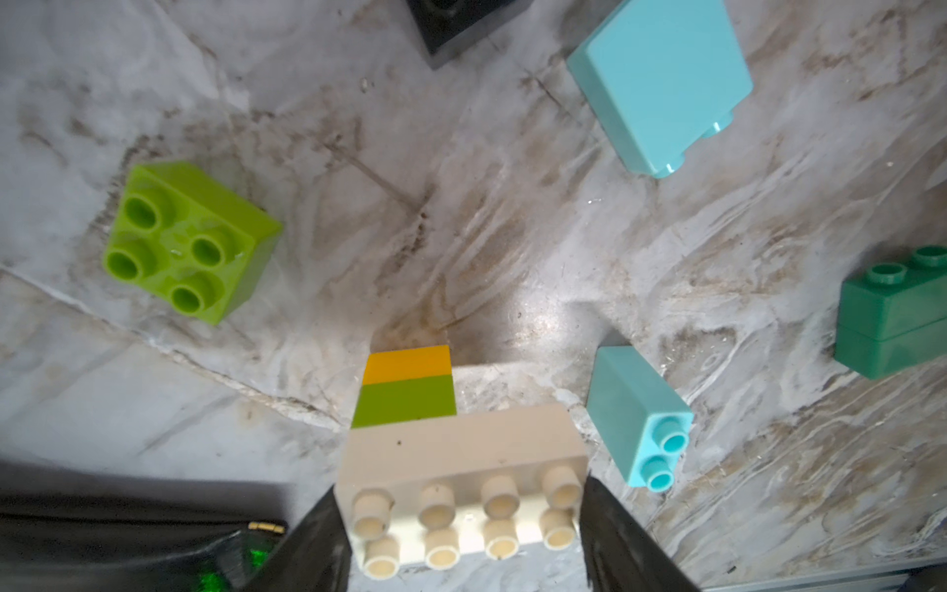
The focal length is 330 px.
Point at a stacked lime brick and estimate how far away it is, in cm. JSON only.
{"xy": [404, 400], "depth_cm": 10.4}
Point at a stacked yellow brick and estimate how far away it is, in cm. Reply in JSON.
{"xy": [407, 364], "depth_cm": 12.0}
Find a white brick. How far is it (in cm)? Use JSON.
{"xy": [461, 451], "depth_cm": 8.6}
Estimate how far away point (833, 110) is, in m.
0.108
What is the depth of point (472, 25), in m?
0.077
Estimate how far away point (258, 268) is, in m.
0.108
